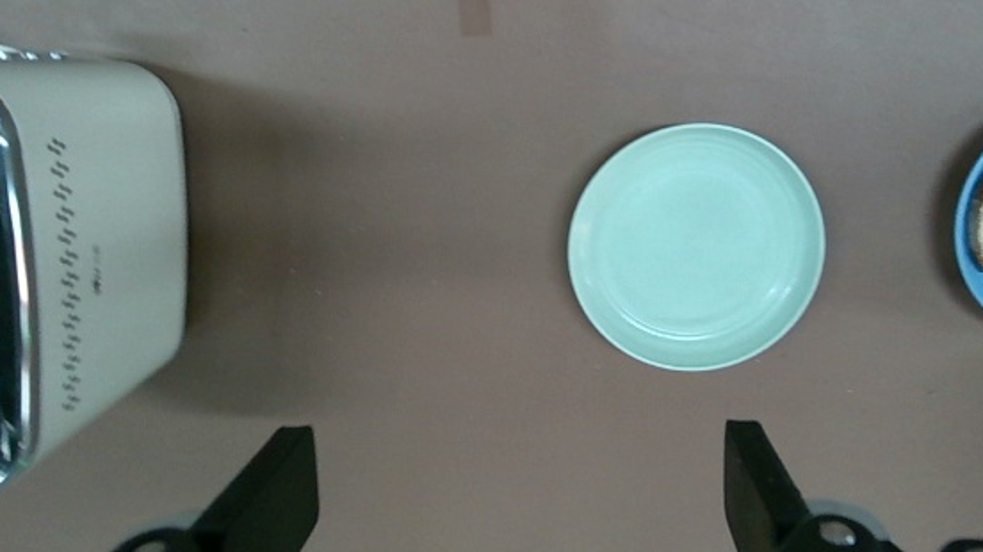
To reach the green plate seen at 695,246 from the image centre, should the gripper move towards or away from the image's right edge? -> towards
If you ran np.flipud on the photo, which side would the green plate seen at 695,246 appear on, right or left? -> right
